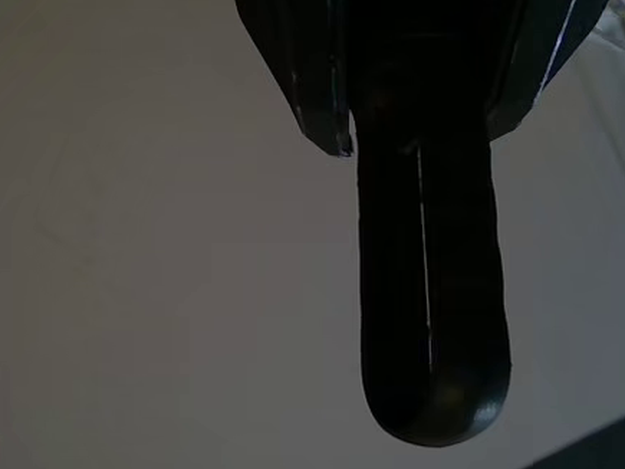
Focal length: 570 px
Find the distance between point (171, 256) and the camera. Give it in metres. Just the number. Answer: 0.457
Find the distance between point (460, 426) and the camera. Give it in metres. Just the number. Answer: 0.069
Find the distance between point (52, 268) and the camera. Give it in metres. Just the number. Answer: 0.399
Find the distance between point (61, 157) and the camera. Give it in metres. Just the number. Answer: 0.426
